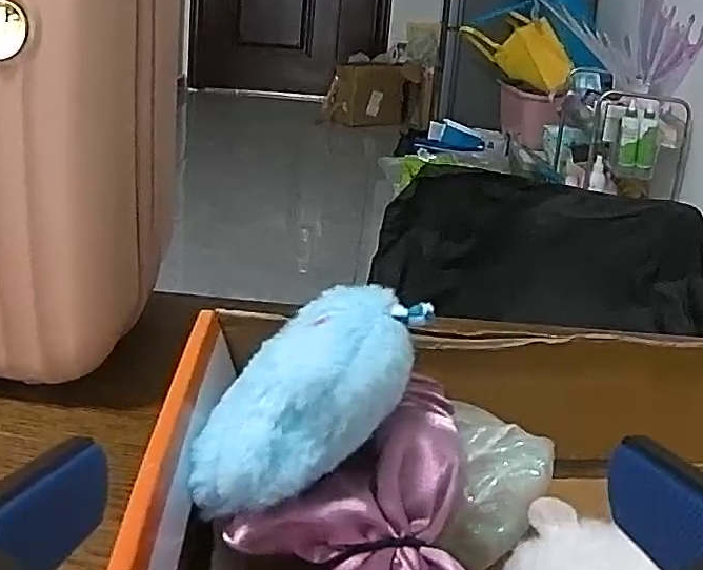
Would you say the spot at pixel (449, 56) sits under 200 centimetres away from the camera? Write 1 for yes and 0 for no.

0

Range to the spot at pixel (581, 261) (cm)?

110.5 centimetres or so.

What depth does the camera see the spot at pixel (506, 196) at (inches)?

Its depth is about 45.2 inches.

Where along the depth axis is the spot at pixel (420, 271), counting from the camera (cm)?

It's 113.5 centimetres away.

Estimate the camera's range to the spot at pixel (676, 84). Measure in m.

Roughly 1.913 metres from the viewpoint.

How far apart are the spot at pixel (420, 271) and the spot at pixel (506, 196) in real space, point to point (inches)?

About 6.8 inches, straight-line.

